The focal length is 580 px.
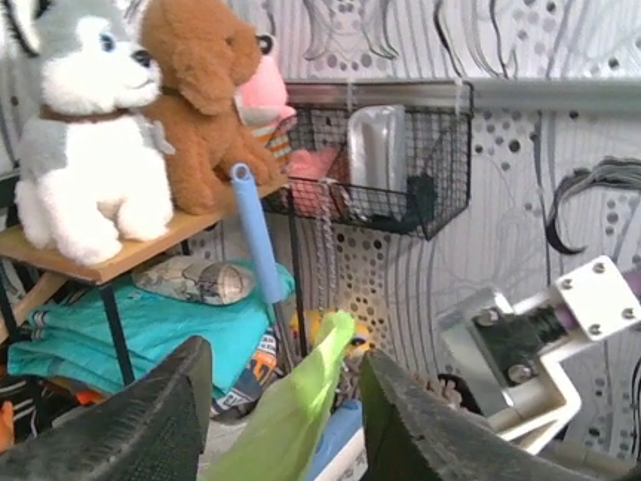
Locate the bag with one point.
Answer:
(263,465)

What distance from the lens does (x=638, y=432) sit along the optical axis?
0.780m

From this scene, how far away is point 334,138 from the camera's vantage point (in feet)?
2.897

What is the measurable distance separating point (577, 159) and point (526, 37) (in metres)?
0.154

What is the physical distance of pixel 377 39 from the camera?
0.799 m

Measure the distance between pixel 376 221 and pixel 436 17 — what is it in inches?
10.38

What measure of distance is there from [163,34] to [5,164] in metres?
0.246

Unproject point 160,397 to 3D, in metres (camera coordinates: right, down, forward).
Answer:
(-0.029, 0.028, 0.100)

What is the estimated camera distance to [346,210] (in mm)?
721

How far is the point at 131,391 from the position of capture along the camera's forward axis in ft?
0.336

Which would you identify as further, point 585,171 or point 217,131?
point 585,171

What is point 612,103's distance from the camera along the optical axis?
0.664 meters

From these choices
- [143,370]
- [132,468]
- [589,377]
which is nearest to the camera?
[132,468]

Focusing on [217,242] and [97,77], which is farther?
[217,242]

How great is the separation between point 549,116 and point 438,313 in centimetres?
33.8

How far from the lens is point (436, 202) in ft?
2.480

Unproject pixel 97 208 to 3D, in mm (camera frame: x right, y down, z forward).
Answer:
(-208, -30, 532)

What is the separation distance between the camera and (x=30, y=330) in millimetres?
655
